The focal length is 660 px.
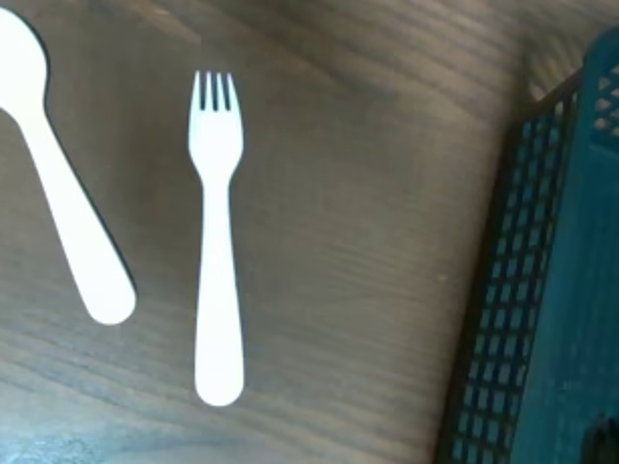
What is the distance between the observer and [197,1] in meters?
0.323

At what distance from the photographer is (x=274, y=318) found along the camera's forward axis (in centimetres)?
31.3

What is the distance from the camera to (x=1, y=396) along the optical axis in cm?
27.9

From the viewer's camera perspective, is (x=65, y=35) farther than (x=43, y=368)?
Yes

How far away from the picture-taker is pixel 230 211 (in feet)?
1.030

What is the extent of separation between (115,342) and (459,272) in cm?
17.4

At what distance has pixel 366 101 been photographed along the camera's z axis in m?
0.339

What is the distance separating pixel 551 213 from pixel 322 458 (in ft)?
0.501

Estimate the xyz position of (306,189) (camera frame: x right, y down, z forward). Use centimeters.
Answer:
(-0.2, -2.1, 32.5)

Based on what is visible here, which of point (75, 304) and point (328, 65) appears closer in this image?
point (75, 304)

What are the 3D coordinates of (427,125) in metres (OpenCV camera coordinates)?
(0.061, -0.056, 0.346)

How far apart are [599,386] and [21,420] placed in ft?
0.935

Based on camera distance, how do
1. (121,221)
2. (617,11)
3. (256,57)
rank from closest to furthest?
(121,221), (256,57), (617,11)

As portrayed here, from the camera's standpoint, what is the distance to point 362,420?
318mm

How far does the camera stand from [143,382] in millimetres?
295

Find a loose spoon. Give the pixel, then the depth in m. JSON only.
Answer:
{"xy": [43, 161], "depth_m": 0.295}

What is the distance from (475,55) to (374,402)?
192 millimetres

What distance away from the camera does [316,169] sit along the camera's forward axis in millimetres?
328
